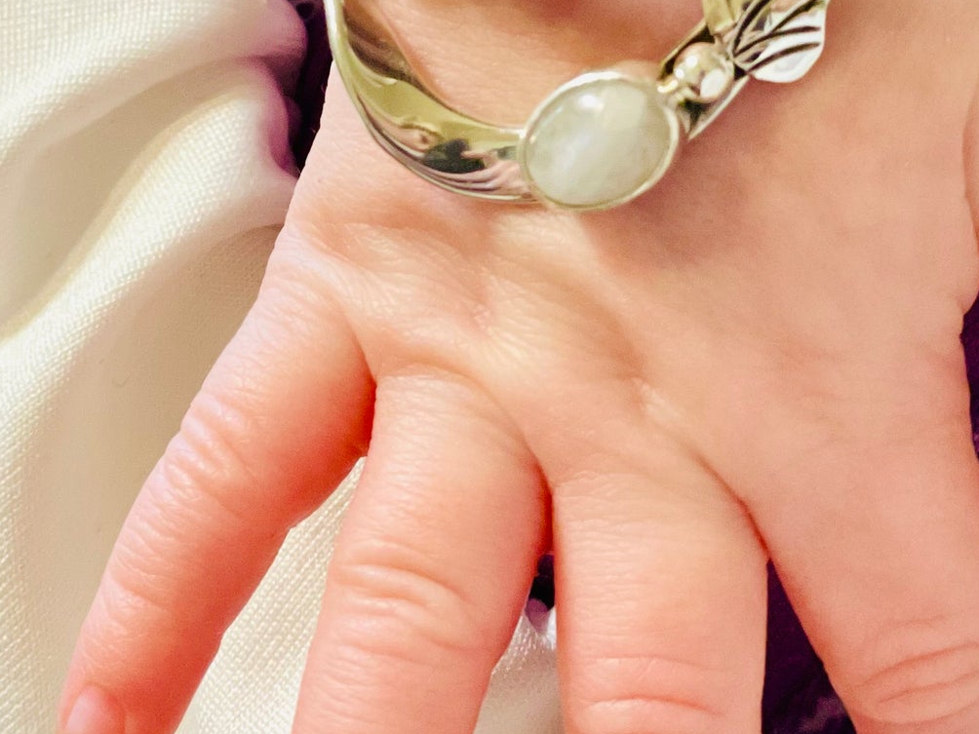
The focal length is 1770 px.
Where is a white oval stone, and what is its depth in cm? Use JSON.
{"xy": [600, 141], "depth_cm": 11.2}
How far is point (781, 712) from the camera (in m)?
0.14
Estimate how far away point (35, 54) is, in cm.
15.2
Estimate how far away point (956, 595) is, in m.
0.12
